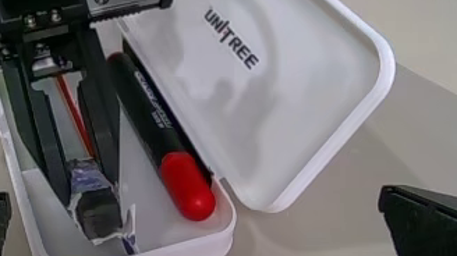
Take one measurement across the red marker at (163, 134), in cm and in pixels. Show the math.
Actual size ≈ 2.0 cm
Edge pixels: (144, 145), (178, 126)
Size in pixels = √((178 - 144)² + (145 - 126)²) = 39 px
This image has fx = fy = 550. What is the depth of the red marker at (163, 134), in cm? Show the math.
Depth = focal length × actual size / size in pixels = 550 × 2.0 / 39 = 28.2 cm
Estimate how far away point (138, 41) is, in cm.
32.9
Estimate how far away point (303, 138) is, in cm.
22.7
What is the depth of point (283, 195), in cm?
23.3
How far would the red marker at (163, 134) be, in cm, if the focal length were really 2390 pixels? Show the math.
Depth = focal length × actual size / size in pixels = 2390 × 2.0 / 39 = 122.6 cm
